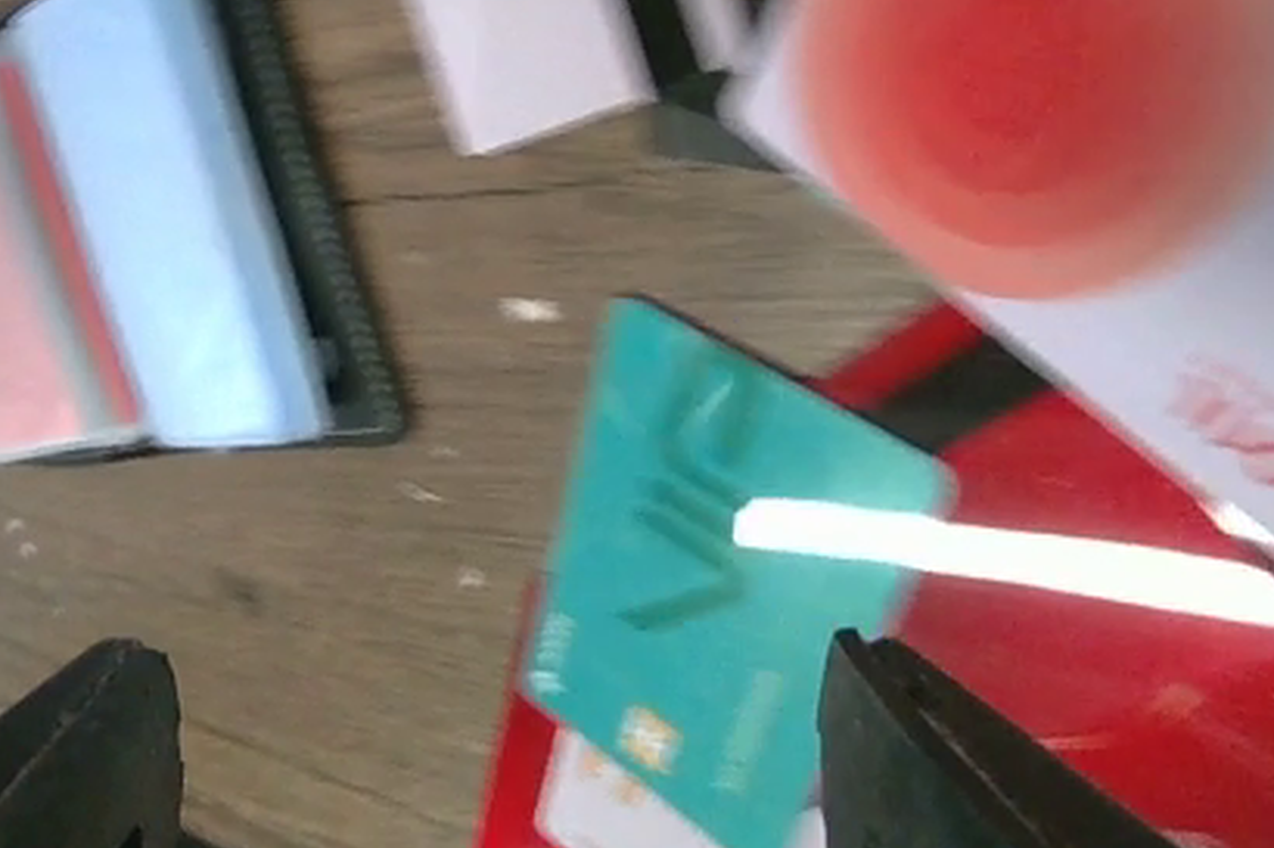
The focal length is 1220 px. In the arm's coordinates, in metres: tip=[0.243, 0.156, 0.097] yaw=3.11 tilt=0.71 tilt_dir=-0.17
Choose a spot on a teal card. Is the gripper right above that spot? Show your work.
Teal card: pixel (682, 644)
Where the gripper would land: (924, 374)
Error right in the picture ≈ -0.032 m
Error up in the picture ≈ -0.058 m
Picture right, in the arm's axes = (cos(yaw), sin(yaw)) = (cos(3.11), sin(3.11)) = (-1.000, 0.032)
Picture up, in the arm's axes = (-sin(yaw), cos(yaw)) = (-0.032, -1.000)
Move = error right · picture right + error up · picture up = -0.032 · (-1.000, 0.032) + (-0.058) · (-0.032, -1.000) = (0.034, 0.057) m
Target = tip + move = (0.243, 0.156) + (0.034, 0.057) = (0.277, 0.213) m
Distance to move = √(0.034² + 0.057²) = 0.066 m
Lined up (within 0.02 m)? 0.066 ≥ 0.02, so no
